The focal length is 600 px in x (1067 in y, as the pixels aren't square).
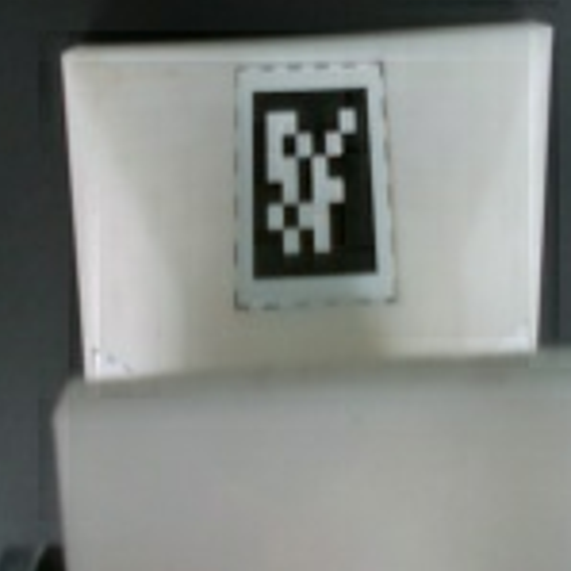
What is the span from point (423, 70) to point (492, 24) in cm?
1.7

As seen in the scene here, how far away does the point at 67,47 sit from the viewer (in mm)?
115

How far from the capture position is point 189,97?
0.359 feet

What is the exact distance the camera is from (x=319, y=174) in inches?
4.29

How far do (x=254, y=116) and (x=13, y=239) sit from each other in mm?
52

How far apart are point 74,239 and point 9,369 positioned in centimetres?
2.1

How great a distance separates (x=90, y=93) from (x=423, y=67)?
2.40 inches

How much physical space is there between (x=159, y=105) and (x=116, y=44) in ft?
0.04

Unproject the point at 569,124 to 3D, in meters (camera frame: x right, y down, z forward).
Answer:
(0.057, -0.018, 0.120)

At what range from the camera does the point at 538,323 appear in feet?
0.41

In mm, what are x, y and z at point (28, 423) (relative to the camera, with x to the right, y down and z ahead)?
(-54, 16, 127)

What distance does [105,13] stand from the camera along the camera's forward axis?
0.376ft

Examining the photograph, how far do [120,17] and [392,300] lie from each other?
59 millimetres

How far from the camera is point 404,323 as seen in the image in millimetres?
110

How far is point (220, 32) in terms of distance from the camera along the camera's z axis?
116 mm

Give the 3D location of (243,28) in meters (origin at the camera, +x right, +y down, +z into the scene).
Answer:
(-0.008, -0.028, 0.116)

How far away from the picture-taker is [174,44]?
0.12m

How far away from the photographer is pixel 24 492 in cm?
13.0
